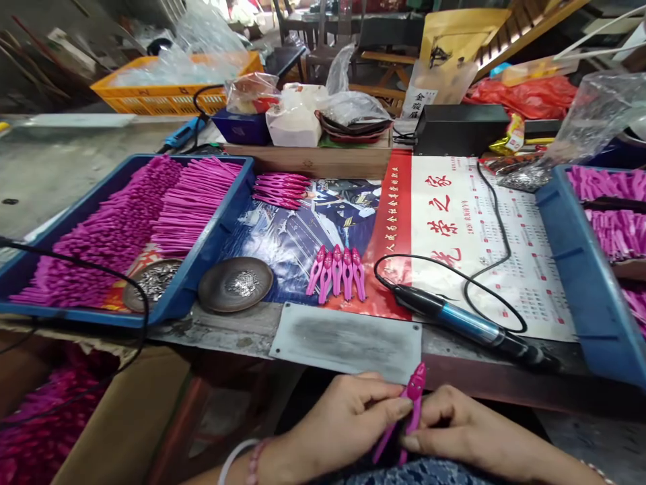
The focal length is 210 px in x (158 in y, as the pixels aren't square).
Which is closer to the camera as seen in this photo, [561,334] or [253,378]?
[561,334]

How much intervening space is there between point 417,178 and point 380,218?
171mm

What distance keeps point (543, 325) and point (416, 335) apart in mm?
184

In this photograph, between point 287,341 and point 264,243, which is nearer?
point 287,341

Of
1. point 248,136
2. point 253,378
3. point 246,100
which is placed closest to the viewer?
point 246,100

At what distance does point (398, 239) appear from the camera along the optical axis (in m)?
0.386

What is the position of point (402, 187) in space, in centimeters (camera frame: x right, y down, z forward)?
(17.6, -16.2, 46.3)

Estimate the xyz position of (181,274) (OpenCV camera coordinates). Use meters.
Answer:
(-0.196, 0.058, 0.303)

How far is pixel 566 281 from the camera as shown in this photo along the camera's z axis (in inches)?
12.12

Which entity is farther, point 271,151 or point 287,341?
point 271,151

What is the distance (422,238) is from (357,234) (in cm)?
11.9

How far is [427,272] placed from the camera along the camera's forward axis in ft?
1.131

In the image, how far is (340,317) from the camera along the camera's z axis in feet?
1.027

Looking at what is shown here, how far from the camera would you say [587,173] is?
0.340 metres

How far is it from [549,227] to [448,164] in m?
0.265

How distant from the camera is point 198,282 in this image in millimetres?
352

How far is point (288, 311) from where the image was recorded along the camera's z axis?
0.323 metres

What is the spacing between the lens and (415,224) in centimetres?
40.1

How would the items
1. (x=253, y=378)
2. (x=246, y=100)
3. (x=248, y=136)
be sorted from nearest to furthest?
(x=246, y=100) → (x=248, y=136) → (x=253, y=378)

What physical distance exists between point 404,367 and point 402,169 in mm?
503

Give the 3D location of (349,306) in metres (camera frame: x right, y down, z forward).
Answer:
(0.041, 0.128, 0.322)

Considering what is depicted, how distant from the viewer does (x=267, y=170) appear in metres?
0.491

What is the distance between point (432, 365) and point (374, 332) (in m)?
0.086
